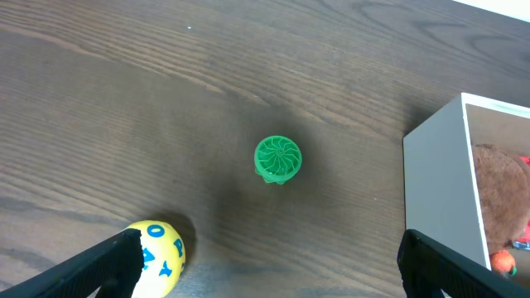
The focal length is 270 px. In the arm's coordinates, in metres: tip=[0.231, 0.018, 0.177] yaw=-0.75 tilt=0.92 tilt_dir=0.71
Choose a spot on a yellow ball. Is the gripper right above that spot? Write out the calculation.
Yellow ball: pixel (162, 244)
Where the gripper would land: (239, 267)
Gap right in the picture ≈ -0.064 m
Gap up in the picture ≈ 0.013 m
Picture right, in the arm's axes = (cos(yaw), sin(yaw)) = (cos(-0.75), sin(-0.75)) = (0.732, -0.682)
Picture up, in the arm's axes = (-sin(yaw), cos(yaw)) = (0.682, 0.732)
Move = gap right × picture right + gap up × picture up = -0.064 × (0.732, -0.682) + 0.013 × (0.682, 0.732) = (-0.038, 0.053) m
New position = tip + move = (0.231, 0.018) + (-0.038, 0.053) = (0.193, 0.071) m
Length of the move = √((-0.038)² + 0.053²) = 0.065 m
Lined up (within 0.02 m)? 0.065 ≥ 0.02, so no
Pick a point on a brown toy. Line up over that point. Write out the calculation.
Brown toy: pixel (501, 170)
Where the gripper would land: (239, 267)
Gap right in the picture ≈ 0.239 m
Gap up in the picture ≈ 0.083 m
Picture right, in the arm's axes = (cos(yaw), sin(yaw)) = (cos(-0.75), sin(-0.75)) = (0.732, -0.682)
Picture up, in the arm's axes = (-sin(yaw), cos(yaw)) = (0.682, 0.732)
Move = gap right × picture right + gap up × picture up = 0.239 × (0.732, -0.682) + 0.083 × (0.682, 0.732) = (0.232, -0.102) m
New position = tip + move = (0.231, 0.018) + (0.232, -0.102) = (0.463, -0.084) m
Length of the move = √(0.232² + (-0.102)²) = 0.253 m
Already lined up (within 0.02 m)? 0.253 ≥ 0.02, so no
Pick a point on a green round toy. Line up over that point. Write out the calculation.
Green round toy: pixel (277, 154)
Where the gripper would land: (239, 267)
Gap right in the picture ≈ 0.034 m
Gap up in the picture ≈ 0.112 m
Picture right, in the arm's axes = (cos(yaw), sin(yaw)) = (cos(-0.75), sin(-0.75)) = (0.732, -0.682)
Picture up, in the arm's axes = (-sin(yaw), cos(yaw)) = (0.682, 0.732)
Move = gap right × picture right + gap up × picture up = 0.034 × (0.732, -0.682) + 0.112 × (0.682, 0.732) = (0.101, 0.059) m
New position = tip + move = (0.231, 0.018) + (0.101, 0.059) = (0.332, 0.077) m
Length of the move = √(0.101² + 0.059²) = 0.117 m
Already lined up (within 0.02 m)? 0.117 ≥ 0.02, so no
